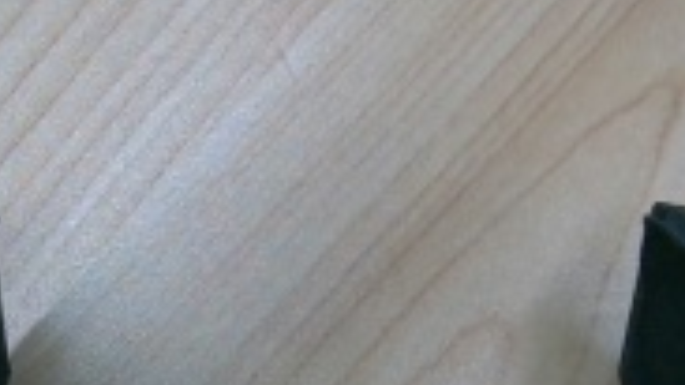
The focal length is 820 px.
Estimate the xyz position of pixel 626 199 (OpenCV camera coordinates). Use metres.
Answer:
(0.039, 0.001, 0.117)

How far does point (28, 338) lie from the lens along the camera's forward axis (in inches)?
3.87

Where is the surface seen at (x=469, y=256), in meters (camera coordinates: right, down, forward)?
(0.017, 0.009, 0.110)

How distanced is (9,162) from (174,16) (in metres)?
0.034

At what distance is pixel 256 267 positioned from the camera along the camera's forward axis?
0.106 m

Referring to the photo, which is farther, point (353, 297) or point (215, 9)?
point (215, 9)

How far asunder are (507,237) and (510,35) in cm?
3.5

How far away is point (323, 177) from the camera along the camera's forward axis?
114 millimetres

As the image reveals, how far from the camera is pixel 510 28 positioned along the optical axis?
130 mm

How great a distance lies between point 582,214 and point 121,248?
63 millimetres

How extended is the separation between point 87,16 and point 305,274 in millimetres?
54

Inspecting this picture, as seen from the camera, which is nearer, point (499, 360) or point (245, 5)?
point (499, 360)

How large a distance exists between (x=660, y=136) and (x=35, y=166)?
0.089 m

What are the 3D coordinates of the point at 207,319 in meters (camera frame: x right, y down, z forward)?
(-0.017, 0.016, 0.102)

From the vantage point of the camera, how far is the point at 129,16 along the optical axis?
12.5 centimetres

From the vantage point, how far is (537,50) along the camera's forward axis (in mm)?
129

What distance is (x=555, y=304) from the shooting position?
10.8 cm

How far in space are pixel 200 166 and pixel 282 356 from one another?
30 millimetres

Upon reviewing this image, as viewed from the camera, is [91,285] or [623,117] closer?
[91,285]

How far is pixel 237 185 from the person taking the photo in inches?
4.41

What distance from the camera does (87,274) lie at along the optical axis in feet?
0.339
